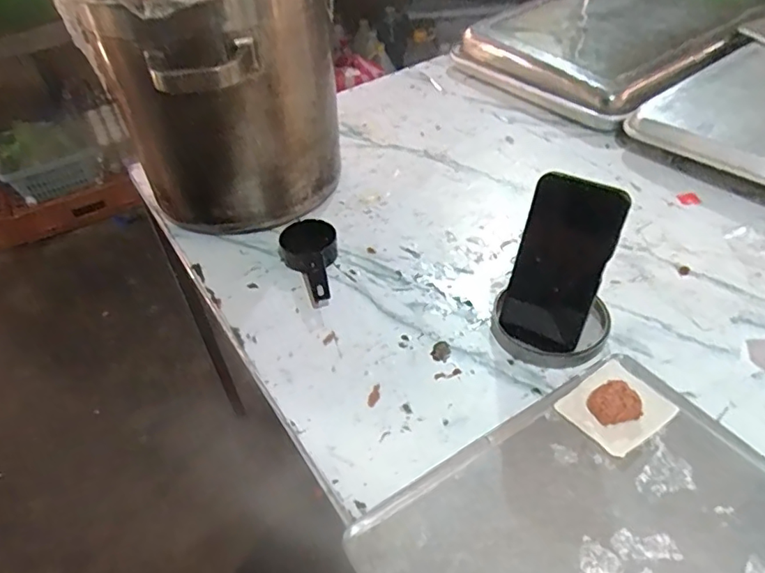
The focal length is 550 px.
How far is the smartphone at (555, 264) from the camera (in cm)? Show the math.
Edges: (589, 180), (532, 349)
Physical span across the view ≈ 16.5 cm
Span in the image = √((589 - 532)² + (349 - 180)²) = 178 px
Distance = focal length × physical span / span in the image = 550 × 16.5 / 178 = 51.0 cm
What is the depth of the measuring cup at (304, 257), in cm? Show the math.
Edges: (309, 218), (314, 306)
Physical span across the view ≈ 10.8 cm
Span in the image = √((314 - 309)² + (306 - 218)²) = 88 px
Distance = focal length × physical span / span in the image = 550 × 10.8 / 88 = 67.5 cm
